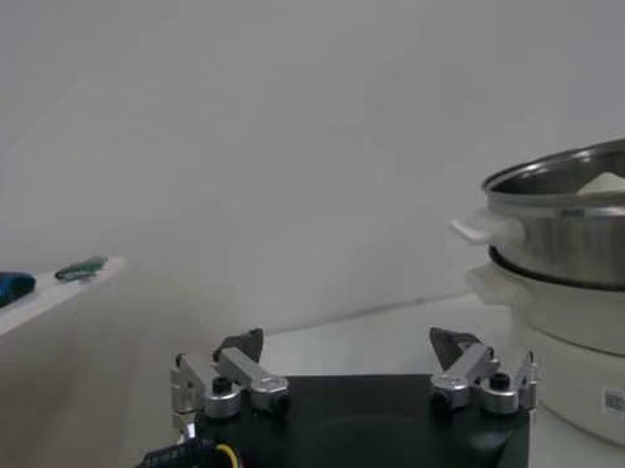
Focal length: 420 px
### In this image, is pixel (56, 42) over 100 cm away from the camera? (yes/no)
no

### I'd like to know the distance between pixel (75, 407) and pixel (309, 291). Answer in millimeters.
about 513 mm

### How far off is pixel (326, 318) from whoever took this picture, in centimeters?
about 74 cm

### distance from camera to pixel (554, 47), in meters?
about 0.61 m

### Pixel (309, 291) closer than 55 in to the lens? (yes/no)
yes

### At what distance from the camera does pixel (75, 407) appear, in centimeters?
about 81 cm

